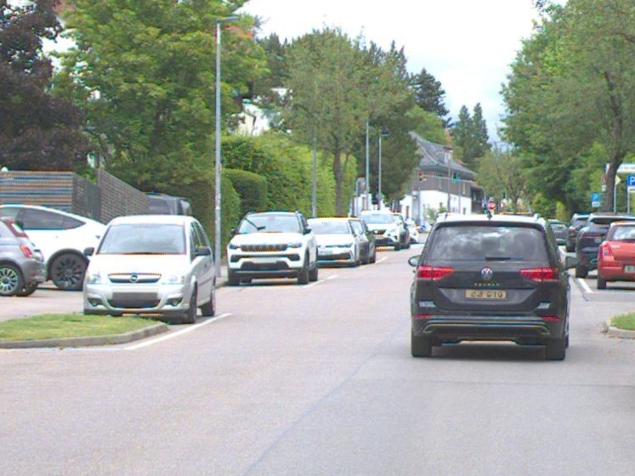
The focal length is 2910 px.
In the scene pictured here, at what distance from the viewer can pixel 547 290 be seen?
32.0 meters

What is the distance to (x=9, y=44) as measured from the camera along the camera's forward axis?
79137 mm

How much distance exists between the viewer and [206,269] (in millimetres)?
43410

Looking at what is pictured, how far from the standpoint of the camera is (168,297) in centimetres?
4314

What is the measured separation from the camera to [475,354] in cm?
3226

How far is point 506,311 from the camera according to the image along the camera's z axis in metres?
31.9

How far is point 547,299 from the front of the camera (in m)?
32.0

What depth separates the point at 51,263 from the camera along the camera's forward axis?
53456 millimetres
